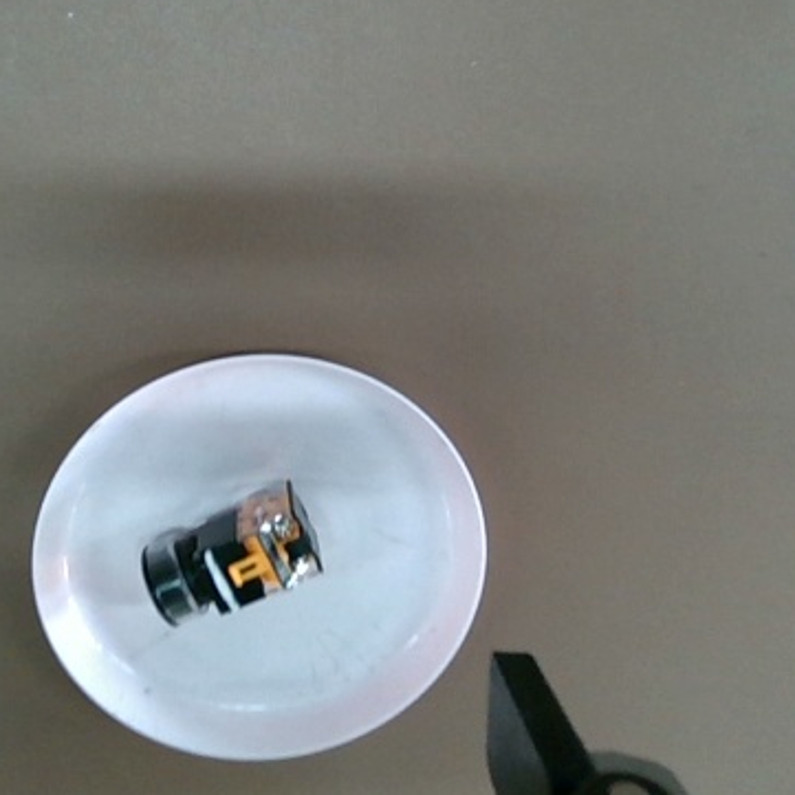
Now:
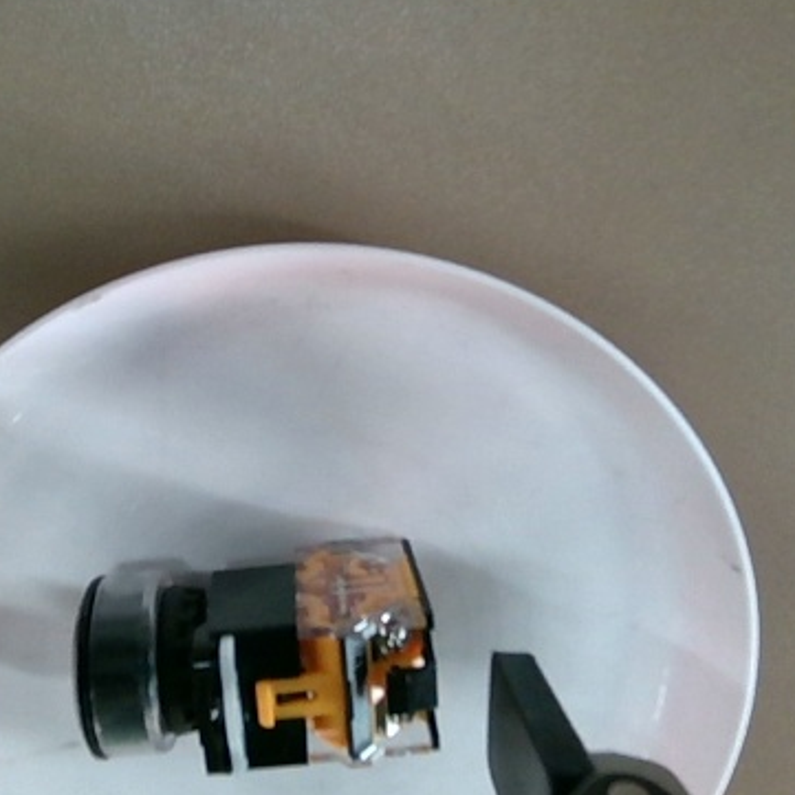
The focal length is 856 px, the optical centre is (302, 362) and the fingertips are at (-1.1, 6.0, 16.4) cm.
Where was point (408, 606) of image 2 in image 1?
[287, 513]
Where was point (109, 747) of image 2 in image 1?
[177, 620]
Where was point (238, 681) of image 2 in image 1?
[219, 569]
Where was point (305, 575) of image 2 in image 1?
[241, 513]
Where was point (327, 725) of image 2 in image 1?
[267, 576]
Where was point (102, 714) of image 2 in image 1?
[170, 608]
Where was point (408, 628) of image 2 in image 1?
[288, 522]
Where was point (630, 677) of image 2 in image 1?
[426, 510]
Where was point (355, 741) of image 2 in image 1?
[282, 578]
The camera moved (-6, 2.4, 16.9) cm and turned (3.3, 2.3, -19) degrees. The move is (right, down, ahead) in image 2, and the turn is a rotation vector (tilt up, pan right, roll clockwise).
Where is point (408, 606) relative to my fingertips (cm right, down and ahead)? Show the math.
Same point in image 1: (287, 513)
Lens distortion: small
Without the rotation = (287, 513) rotated by (-3.3, -2.3, 19) degrees = (196, 545)
Disparity in x = 196 - 408 = -212 px
Pixels from centre = 196 - 302 = -106 px
Depth = (focal length × move right - pixels from centre × move ahead) / disparity = (856 × (-6) - (-106) × 16.9) / (-212) = (-5136 - (-1791.4)) / (-212) = -3344.6 / (-212) = 15.8 cm
Right of the camera = (x - centre x) × depth / focal length = (408 - 302) × 15.8 / 856 = 2.0 cm
Down from the camera = (y - centre y) × depth / focal length = (606 - 362) × 15.8 / 856 = 4.5 cm
From the fingertips = (right, down, depth) - fingertips = (2.0, 4.5, 15.8) - (-1.1, 6.0, 16.4) = (3.1, -1.5, -0.6) cm
Between the fingers? maybe
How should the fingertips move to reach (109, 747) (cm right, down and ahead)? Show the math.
Same point in image 1: (177, 620)
Lens distortion: small
Without the rotation = (177, 620) rotated by (-3.3, -2.3, 19) degrees = (52, 614)
Disparity in y = 614 - 747 = -133 px
Pixels from centre = 614 - 362 = 252 px
Depth = (focal length × move down - pixels from centre × move ahead) / disparity = (856 × 2.4 - 252 × 16.9) / (-133) = (2054.4 - 4258.8) / (-133) = -2204.4 / (-133) = 16.6 cm
Right of the camera = (x - centre x) × depth / focal length = (109 - 302) × 16.6 / 856 = -3.7 cm
Down from the camera = (y - centre y) × depth / focal length = (747 - 362) × 16.6 / 856 = 7.5 cm
From the fingertips = (right, down, depth) - fingertips = (-3.7, 7.5, 16.6) - (-1.1, 6.0, 16.4) = (-2.6, 1.5, 0.2) cm
Between the fingers? maybe
